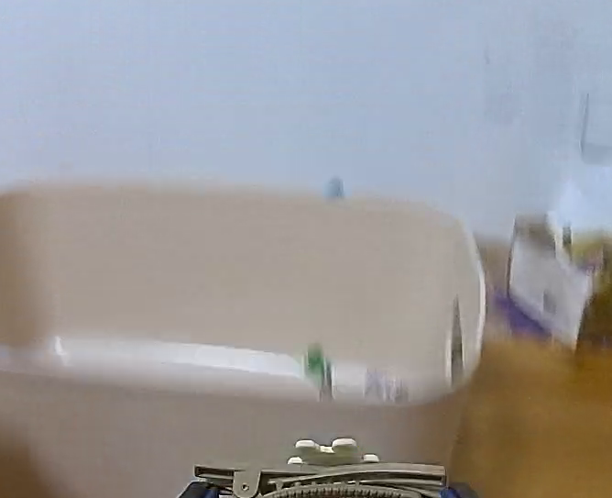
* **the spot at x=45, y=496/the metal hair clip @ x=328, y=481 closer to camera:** the metal hair clip @ x=328, y=481
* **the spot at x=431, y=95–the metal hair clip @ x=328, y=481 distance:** 0.54 m
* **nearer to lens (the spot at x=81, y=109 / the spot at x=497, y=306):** the spot at x=497, y=306
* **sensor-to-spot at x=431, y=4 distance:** 0.60 m
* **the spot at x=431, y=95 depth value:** 0.63 m
